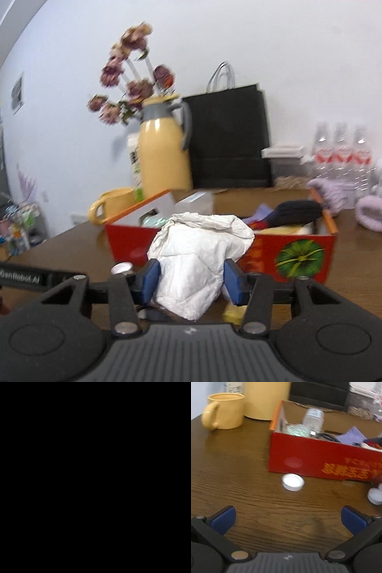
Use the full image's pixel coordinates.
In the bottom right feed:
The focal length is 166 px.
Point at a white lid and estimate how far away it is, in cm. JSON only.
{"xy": [292, 482], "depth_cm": 23.8}
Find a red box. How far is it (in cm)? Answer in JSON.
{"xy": [334, 464], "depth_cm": 25.2}
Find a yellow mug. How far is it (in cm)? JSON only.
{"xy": [223, 411], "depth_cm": 35.1}
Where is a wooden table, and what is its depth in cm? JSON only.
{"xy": [201, 473], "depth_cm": 23.7}
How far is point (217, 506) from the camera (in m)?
0.192
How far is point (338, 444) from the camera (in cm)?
23.0
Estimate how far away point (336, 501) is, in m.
0.231
